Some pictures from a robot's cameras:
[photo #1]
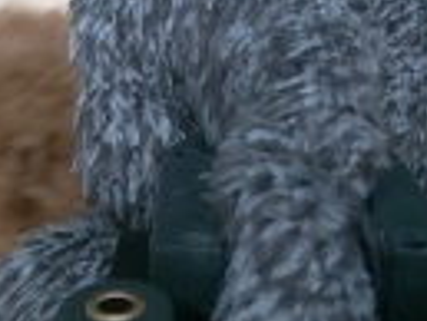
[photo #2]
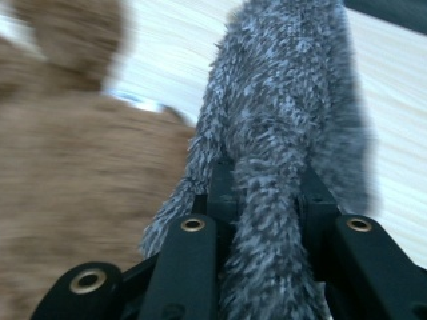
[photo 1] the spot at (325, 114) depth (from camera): 8.9 cm
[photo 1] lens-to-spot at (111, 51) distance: 11.7 cm
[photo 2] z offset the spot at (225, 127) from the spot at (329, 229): 3.4 cm
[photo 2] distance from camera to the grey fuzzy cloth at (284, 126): 9.2 cm
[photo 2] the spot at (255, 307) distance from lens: 6.4 cm
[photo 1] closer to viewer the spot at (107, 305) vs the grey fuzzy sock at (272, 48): the spot at (107, 305)
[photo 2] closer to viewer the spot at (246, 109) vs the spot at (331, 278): the spot at (331, 278)
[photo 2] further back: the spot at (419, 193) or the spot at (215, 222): the spot at (419, 193)
